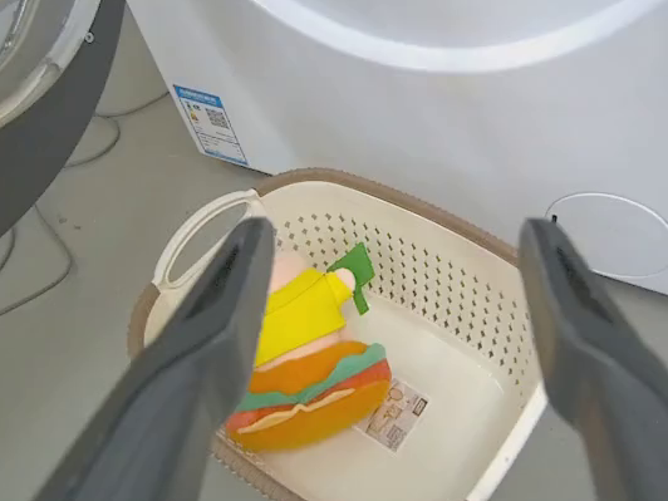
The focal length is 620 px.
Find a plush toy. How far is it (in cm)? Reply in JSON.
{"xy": [322, 374], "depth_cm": 48.9}
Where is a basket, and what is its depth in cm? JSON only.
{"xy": [394, 497], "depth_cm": 49.7}
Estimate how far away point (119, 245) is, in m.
0.732
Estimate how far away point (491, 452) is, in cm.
49.3
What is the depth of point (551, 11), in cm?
42.9
